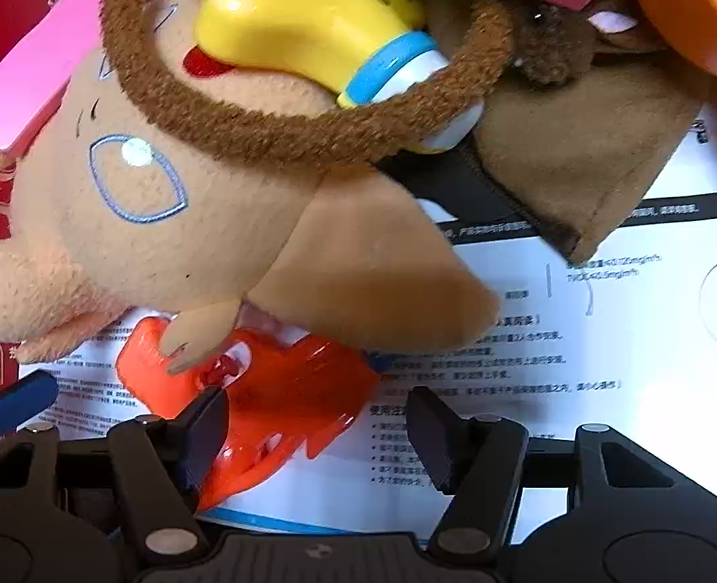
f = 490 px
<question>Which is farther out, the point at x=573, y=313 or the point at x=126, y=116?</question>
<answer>Between the point at x=573, y=313 and the point at x=126, y=116, the greater distance from the camera belongs to the point at x=573, y=313.</answer>
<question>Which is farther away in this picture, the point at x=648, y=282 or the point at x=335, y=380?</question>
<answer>Measured from the camera, the farther of the point at x=648, y=282 and the point at x=335, y=380 is the point at x=335, y=380.</answer>
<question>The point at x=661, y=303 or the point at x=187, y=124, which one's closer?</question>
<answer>Comparing the point at x=187, y=124 with the point at x=661, y=303, the nearer to the camera is the point at x=187, y=124.</answer>
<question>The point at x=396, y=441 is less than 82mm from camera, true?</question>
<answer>Nope</answer>
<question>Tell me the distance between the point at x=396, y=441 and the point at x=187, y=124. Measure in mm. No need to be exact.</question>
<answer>Taking depth into account, the point at x=396, y=441 and the point at x=187, y=124 are 129mm apart.</answer>
